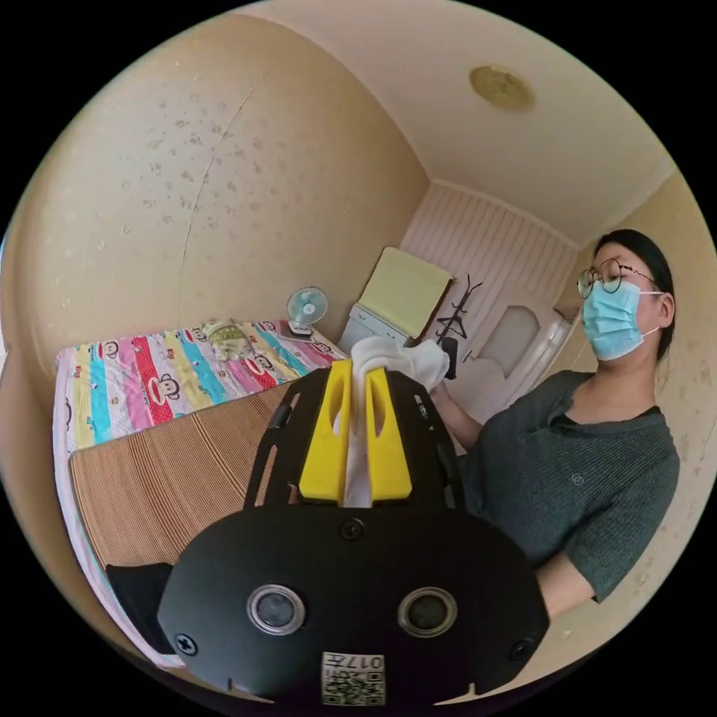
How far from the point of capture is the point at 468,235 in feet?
7.713

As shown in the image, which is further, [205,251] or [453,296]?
[453,296]

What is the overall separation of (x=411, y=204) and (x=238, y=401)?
3177mm

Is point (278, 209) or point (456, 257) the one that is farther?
point (456, 257)

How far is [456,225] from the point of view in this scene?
7.860 feet

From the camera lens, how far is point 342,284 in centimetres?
246.7

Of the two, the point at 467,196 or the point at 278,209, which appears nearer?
the point at 278,209

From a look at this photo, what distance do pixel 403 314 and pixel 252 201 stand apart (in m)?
2.151

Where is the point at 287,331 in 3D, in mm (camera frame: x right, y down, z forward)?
(-713, -329, 1897)

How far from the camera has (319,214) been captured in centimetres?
157.2

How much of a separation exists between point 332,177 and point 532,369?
3.218m

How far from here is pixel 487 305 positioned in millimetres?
2464

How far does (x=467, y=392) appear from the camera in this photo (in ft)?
9.317

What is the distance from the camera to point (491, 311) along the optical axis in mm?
2448

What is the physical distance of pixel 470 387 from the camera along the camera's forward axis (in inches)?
110.46

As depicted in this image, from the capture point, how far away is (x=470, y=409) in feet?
9.216

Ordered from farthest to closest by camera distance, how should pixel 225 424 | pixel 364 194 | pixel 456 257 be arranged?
pixel 456 257, pixel 364 194, pixel 225 424

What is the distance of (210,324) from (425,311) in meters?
2.348

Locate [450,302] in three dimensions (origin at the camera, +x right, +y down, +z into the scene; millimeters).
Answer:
(1209, -877, 2662)

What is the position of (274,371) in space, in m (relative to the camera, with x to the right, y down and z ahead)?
(-0.595, 0.037, 1.346)

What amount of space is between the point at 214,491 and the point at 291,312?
1524 mm

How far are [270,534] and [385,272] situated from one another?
119.15 inches

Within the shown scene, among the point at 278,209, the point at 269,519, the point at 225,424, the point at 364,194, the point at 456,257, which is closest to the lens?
the point at 269,519
